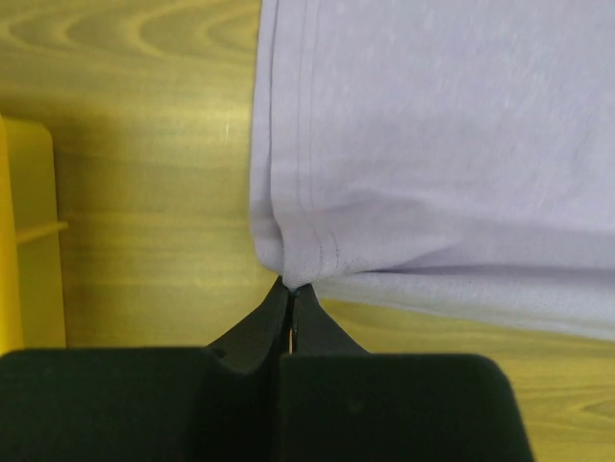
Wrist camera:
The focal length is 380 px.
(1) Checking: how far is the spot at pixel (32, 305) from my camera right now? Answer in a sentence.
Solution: In this image, the depth of the spot at pixel (32, 305) is roughly 17.7 cm.
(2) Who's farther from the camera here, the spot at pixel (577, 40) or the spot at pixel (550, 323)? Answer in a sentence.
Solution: Between the spot at pixel (577, 40) and the spot at pixel (550, 323), the more distant from the lens is the spot at pixel (550, 323).
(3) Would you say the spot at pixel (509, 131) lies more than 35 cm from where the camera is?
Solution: No.
